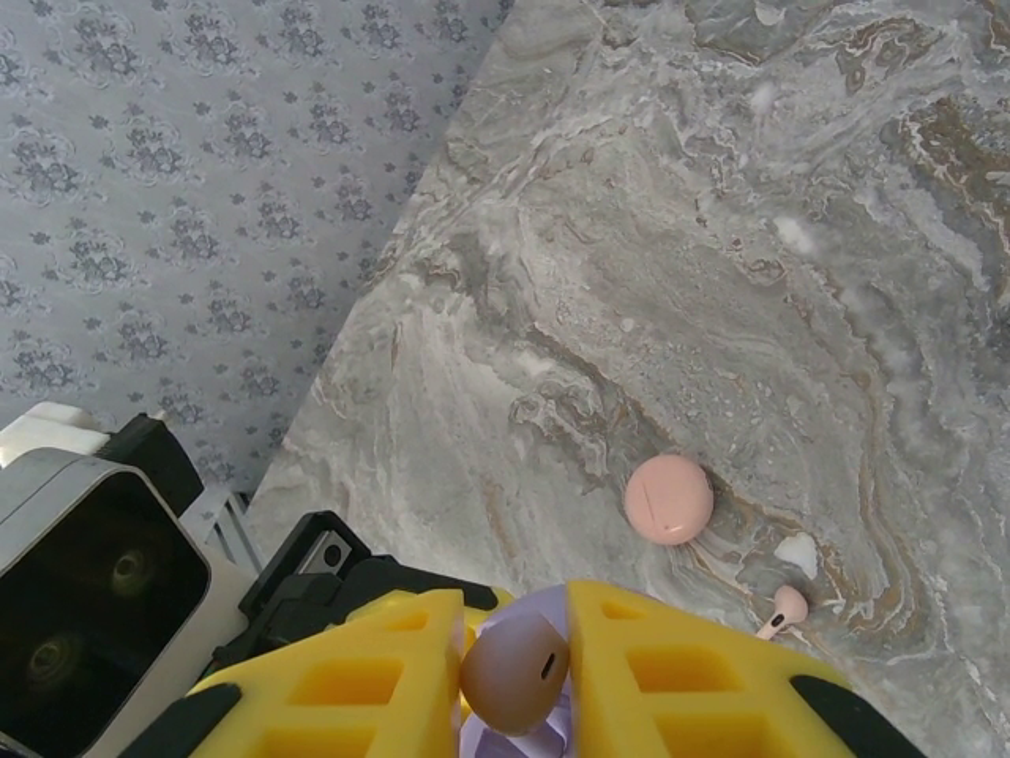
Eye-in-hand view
To fit around the pink case, the fingers should spread 4.9 centimeters.
Measured from the camera, the farther of the pink case and the earbud is the pink case.
Measured in 3D, the distance from the pink case located at (668, 499) to the earbud located at (515, 676) is 26.4 centimeters.
